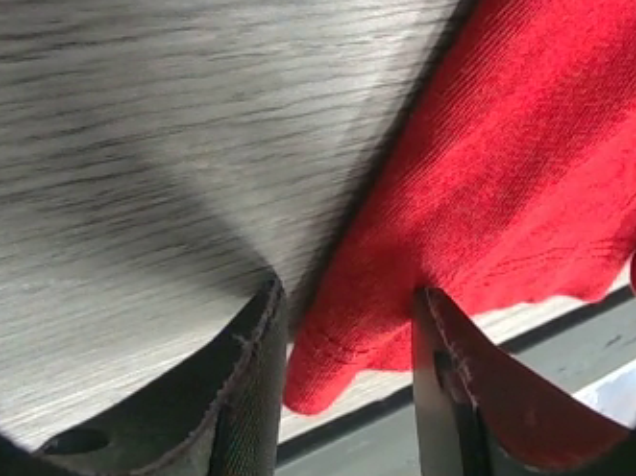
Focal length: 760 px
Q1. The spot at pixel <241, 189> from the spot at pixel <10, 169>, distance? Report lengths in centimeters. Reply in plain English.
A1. Close to 3.6 cm.

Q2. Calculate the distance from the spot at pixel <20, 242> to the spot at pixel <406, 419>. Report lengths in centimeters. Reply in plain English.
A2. Somewhere around 19.8 cm.

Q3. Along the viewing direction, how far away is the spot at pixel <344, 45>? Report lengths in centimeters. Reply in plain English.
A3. 10.4 cm, roughly.

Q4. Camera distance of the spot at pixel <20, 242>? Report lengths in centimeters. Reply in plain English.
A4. Roughly 10.3 cm.

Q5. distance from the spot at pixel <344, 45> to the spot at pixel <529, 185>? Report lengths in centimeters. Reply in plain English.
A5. Roughly 6.1 cm in a straight line.

